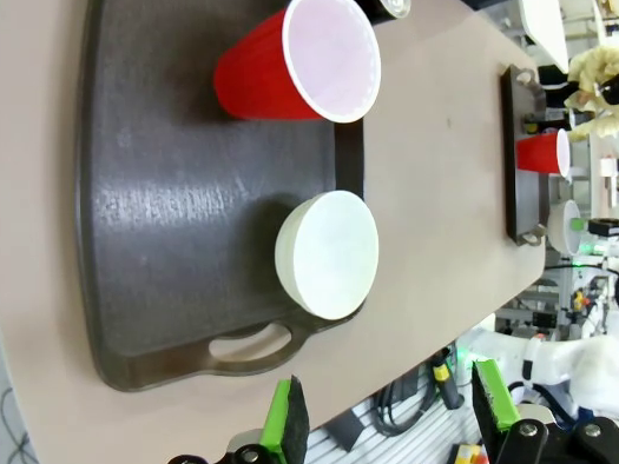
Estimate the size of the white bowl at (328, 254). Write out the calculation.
Physical size ≈ 11.2 cm
Edges: (326, 192), (326, 319)
Apparent size = 319 - 192 = 127 px
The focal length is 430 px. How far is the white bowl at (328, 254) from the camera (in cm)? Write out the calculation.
Distance from the camera = focal length · physical size / apparent size = 430 · 11.2 / 127 = 37.9 cm
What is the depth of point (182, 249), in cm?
32.8
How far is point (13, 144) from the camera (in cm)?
20.9
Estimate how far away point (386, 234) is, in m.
0.553
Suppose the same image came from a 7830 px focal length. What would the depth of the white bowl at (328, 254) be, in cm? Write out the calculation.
Distance from the camera = focal length · physical size / apparent size = 7830 · 11.2 / 127 = 690.5 cm
